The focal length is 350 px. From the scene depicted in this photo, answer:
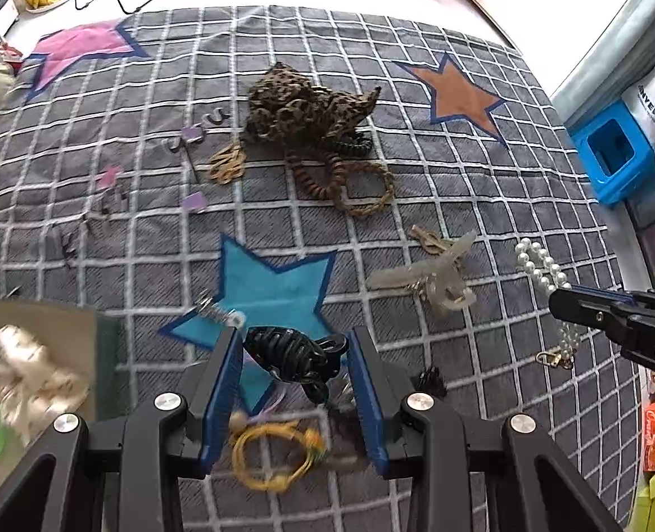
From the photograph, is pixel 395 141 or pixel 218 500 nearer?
pixel 218 500

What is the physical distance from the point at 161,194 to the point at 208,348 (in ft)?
0.422

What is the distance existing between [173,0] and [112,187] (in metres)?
1.542

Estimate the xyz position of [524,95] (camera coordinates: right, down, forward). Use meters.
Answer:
(0.300, -0.243, 0.409)

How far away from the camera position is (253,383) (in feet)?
0.733

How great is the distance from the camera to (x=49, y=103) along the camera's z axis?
0.256 m

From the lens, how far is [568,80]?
100.8cm

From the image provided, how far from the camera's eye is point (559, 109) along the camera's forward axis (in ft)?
3.588

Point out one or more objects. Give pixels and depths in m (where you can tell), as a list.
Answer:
- leopard scrunchie [302, 109]: 0.260 m
- clear hair clip [430, 276]
- grey checked mat [460, 179]: 0.316 m
- yellow hair tie [275, 446]
- open box [29, 315]: 0.179 m
- blue stool [617, 154]

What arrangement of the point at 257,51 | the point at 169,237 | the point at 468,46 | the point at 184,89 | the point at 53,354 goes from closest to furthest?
the point at 53,354 → the point at 169,237 → the point at 184,89 → the point at 257,51 → the point at 468,46

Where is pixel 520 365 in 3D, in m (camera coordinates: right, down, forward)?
(0.174, 0.090, 0.268)

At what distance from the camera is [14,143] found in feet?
0.765

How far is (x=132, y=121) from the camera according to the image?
268 millimetres

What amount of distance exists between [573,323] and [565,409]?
178 millimetres

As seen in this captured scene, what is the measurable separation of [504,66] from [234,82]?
1.348 ft

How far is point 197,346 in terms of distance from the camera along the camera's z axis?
0.733 feet

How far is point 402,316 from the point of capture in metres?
0.260

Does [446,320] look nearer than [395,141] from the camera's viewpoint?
Yes
